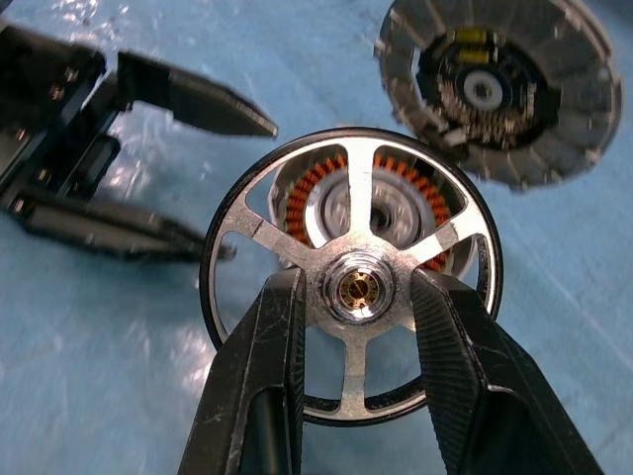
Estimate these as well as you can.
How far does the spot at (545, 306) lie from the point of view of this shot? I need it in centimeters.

20 centimeters or so.

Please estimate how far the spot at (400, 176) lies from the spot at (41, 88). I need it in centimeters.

It's about 13 centimeters.

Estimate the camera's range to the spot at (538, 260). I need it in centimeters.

Somewhere near 21 centimeters.

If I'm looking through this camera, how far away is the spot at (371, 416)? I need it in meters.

Approximately 0.11 meters.

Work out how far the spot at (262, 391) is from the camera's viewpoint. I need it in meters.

I'd estimate 0.06 meters.

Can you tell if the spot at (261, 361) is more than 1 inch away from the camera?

yes

